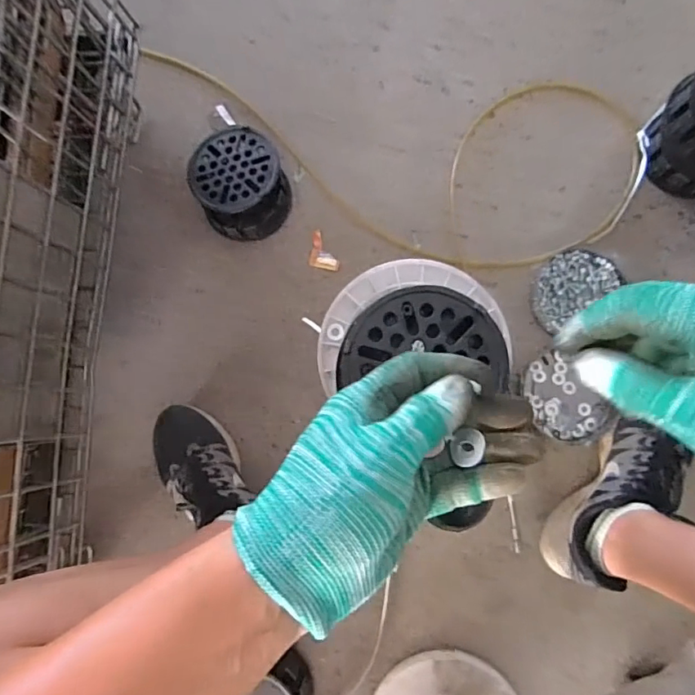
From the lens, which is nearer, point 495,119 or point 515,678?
point 515,678

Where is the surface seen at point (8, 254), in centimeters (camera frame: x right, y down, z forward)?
(-30.6, -8.4, 44.4)

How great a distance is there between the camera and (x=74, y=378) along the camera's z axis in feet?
1.870

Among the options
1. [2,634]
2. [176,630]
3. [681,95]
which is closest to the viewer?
[176,630]

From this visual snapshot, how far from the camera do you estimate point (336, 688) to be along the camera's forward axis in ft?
2.172

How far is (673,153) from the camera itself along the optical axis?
65.2 cm

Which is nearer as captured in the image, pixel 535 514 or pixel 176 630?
pixel 176 630

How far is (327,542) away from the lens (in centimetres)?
20.3

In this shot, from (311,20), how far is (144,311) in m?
0.513

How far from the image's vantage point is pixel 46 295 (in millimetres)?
491

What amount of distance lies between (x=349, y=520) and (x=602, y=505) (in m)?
0.506

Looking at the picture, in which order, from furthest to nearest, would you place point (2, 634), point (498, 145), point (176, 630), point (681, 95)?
point (498, 145)
point (681, 95)
point (2, 634)
point (176, 630)

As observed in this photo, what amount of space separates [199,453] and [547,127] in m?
0.685

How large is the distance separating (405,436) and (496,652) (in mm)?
598

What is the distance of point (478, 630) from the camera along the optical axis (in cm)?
66.2

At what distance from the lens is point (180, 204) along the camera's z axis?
0.736 metres

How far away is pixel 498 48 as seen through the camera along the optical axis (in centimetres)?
74.0

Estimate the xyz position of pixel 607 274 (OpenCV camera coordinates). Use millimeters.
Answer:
(367, -103, 687)

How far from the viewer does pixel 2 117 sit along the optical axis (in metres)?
0.453

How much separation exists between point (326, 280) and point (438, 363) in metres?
0.488

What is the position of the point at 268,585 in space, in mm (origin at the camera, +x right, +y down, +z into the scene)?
(-33, 98, 200)

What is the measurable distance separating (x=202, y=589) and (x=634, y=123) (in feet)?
2.708

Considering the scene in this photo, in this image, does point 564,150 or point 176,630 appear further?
point 564,150
